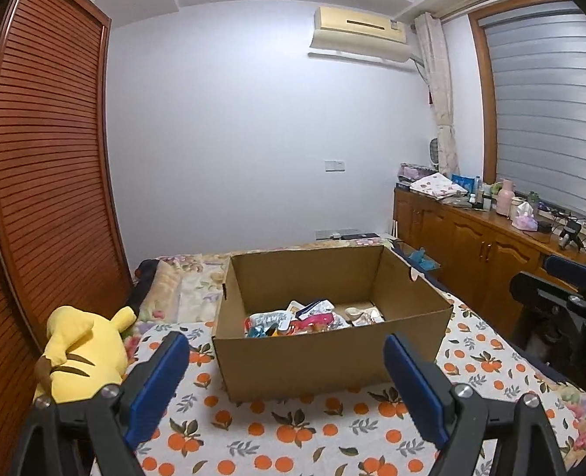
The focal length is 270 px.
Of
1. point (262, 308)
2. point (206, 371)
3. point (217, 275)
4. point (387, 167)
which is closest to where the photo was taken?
point (206, 371)

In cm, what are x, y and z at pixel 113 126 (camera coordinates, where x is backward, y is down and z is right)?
(-172.8, -96.4, -147.3)

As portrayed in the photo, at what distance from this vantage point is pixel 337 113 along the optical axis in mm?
2072

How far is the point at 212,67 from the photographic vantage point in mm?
1760

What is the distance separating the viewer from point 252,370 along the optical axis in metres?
0.285

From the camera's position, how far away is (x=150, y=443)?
225 mm

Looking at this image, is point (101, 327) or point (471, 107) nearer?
point (101, 327)

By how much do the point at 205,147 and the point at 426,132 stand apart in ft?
6.632

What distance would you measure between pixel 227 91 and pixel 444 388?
2.231 meters

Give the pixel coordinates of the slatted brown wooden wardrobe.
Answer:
(41, 181)

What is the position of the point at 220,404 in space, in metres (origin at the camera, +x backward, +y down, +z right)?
(-0.304, 0.224, -0.099)

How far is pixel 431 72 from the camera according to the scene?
5.724ft

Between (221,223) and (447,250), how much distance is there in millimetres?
1787

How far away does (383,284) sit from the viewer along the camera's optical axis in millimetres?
502

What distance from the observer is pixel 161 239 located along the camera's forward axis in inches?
83.61

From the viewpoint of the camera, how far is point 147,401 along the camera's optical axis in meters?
0.066

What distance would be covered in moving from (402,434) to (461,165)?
2.268 m

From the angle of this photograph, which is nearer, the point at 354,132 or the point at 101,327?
the point at 101,327
